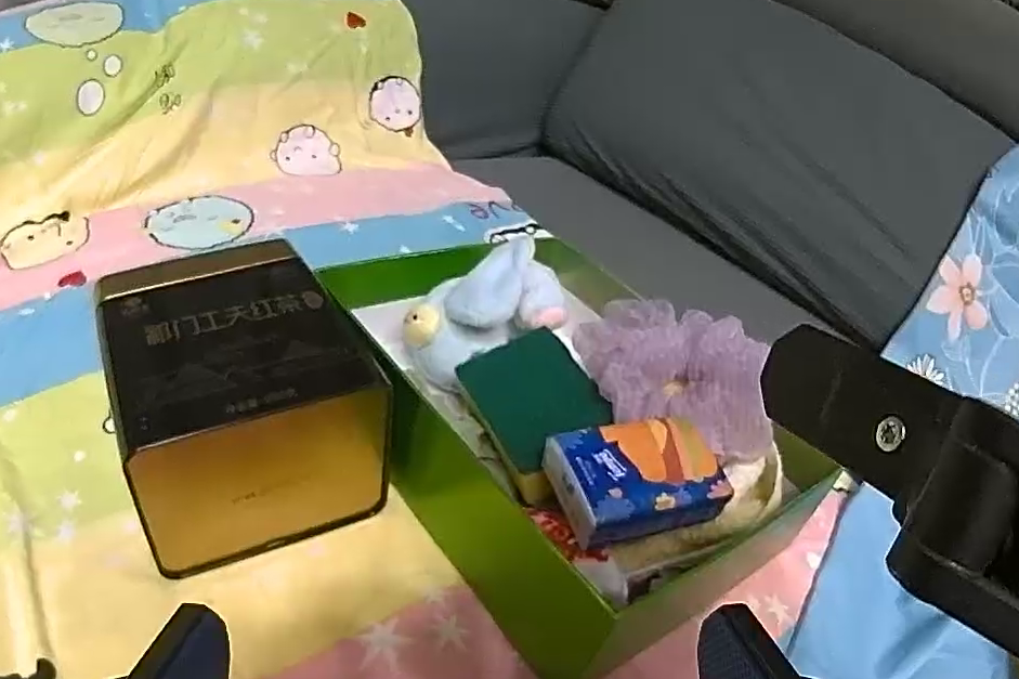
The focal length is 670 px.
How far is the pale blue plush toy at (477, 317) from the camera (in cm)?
41.0
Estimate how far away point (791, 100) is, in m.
0.663
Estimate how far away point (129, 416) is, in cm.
25.3
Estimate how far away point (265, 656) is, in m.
0.279
